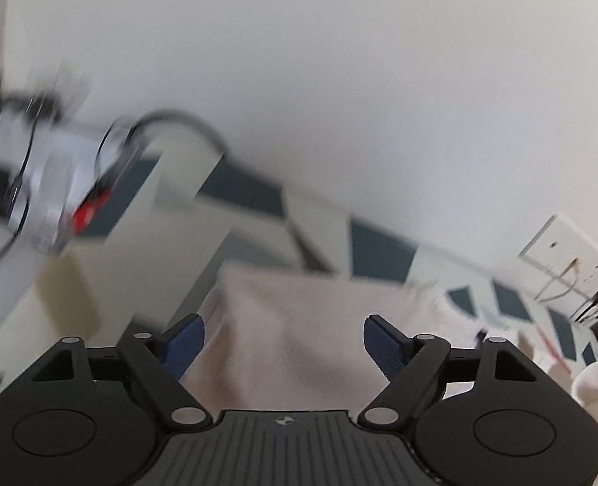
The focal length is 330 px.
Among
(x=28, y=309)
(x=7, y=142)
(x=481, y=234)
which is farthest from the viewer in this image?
(x=481, y=234)

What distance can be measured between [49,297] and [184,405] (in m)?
0.224

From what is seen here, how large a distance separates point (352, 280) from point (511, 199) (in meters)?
0.276

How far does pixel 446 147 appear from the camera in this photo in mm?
371

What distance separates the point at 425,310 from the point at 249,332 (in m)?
0.212

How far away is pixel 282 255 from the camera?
0.341m

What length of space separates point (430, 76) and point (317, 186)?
0.200 metres

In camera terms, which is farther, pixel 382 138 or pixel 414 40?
pixel 382 138

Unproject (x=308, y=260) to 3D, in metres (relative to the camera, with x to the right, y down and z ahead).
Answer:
(0.010, 0.019, 0.349)

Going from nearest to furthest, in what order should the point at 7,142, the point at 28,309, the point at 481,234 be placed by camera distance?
1. the point at 28,309
2. the point at 7,142
3. the point at 481,234

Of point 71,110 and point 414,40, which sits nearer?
point 414,40

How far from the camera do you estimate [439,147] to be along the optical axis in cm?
37.3

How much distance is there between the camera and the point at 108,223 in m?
0.284

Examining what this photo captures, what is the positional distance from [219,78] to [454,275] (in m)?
0.412

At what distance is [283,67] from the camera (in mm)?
332

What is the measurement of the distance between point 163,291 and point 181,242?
0.193 feet

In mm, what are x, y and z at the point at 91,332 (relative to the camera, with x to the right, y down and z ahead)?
(-159, 69, 211)

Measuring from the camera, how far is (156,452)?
48 mm

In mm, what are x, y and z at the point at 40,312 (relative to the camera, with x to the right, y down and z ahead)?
(-197, 54, 193)

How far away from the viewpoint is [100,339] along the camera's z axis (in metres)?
0.212

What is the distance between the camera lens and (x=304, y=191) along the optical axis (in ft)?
1.417

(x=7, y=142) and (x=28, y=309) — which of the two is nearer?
(x=28, y=309)

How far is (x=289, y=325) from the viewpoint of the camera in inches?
11.19
